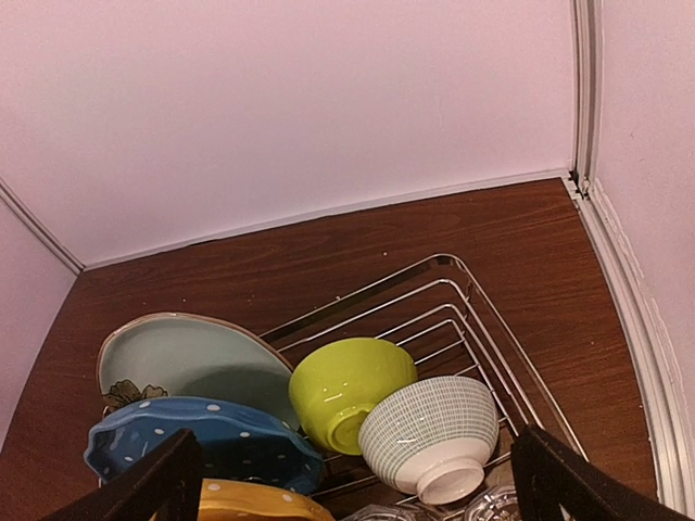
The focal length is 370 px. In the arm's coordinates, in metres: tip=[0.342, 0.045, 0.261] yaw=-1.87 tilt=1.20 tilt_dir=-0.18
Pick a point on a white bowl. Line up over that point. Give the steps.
White bowl: at (428, 440)
Spot straight below the gripper: (439, 504)
Offset right in the image ~ 0.001 m
Offset up in the image ~ 0.040 m
Image right, in the arm's axes = (cos(yaw), sin(yaw)) = (cos(-1.87), sin(-1.87)) = (-0.295, -0.956)
Image up, in the arm's axes = (-sin(yaw), cos(yaw)) = (0.956, -0.295)
Move = offset right * image right + offset up * image up = 0.001 * (-0.295, -0.956) + 0.040 * (0.956, -0.295) = (0.038, -0.013) m
Target = tip + move = (0.342, 0.045) + (0.038, -0.013) = (0.380, 0.032) m
Length of the move = sqrt(0.038**2 + (-0.013)**2) = 0.040 m
Already lined up (within 0.02 m)? 0.040 >= 0.02, so no
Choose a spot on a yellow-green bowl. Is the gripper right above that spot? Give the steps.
Yellow-green bowl: at (349, 375)
Spot straight below the gripper: (439, 504)
Offset right in the image ~ -0.051 m
Offset up in the image ~ 0.096 m
Image right, in the arm's axes = (cos(yaw), sin(yaw)) = (cos(-1.87), sin(-1.87)) = (-0.295, -0.956)
Image up, in the arm's axes = (-sin(yaw), cos(yaw)) = (0.956, -0.295)
Move = offset right * image right + offset up * image up = -0.051 * (-0.295, -0.956) + 0.096 * (0.956, -0.295) = (0.107, 0.020) m
Target = tip + move = (0.342, 0.045) + (0.107, 0.020) = (0.449, 0.065) m
Length of the move = sqrt(0.107**2 + 0.020**2) = 0.109 m
Lined up (within 0.02 m)? 0.109 >= 0.02, so no
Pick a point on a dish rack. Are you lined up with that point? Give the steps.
Dish rack: at (430, 306)
Spot straight below the gripper: (439, 504)
Offset right in the image ~ 0.009 m, after correcting for the viewing angle (in raw pixels, the point is left of the landing spot)
Offset up in the image ~ 0.222 m
Image right, in the arm's axes = (cos(yaw), sin(yaw)) = (cos(-1.87), sin(-1.87)) = (-0.295, -0.956)
Image up, in the arm's axes = (-sin(yaw), cos(yaw)) = (0.956, -0.295)
Move = offset right * image right + offset up * image up = 0.009 * (-0.295, -0.956) + 0.222 * (0.956, -0.295) = (0.210, -0.074) m
Target = tip + move = (0.342, 0.045) + (0.210, -0.074) = (0.552, -0.029) m
Length of the move = sqrt(0.210**2 + (-0.074)**2) = 0.223 m
Lined up (within 0.02 m)? 0.223 >= 0.02, so no
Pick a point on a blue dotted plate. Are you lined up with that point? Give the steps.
Blue dotted plate: at (247, 444)
Spot straight below the gripper: (439, 504)
Offset right in the image ~ -0.131 m
Offset up in the image ~ 0.046 m
Image right, in the arm's axes = (cos(yaw), sin(yaw)) = (cos(-1.87), sin(-1.87)) = (-0.295, -0.956)
Image up, in the arm's axes = (-sin(yaw), cos(yaw)) = (0.956, -0.295)
Move = offset right * image right + offset up * image up = -0.131 * (-0.295, -0.956) + 0.046 * (0.956, -0.295) = (0.083, 0.112) m
Target = tip + move = (0.342, 0.045) + (0.083, 0.112) = (0.425, 0.157) m
Length of the move = sqrt(0.083**2 + 0.112**2) = 0.139 m
Lined up (within 0.02 m)? 0.139 >= 0.02, so no
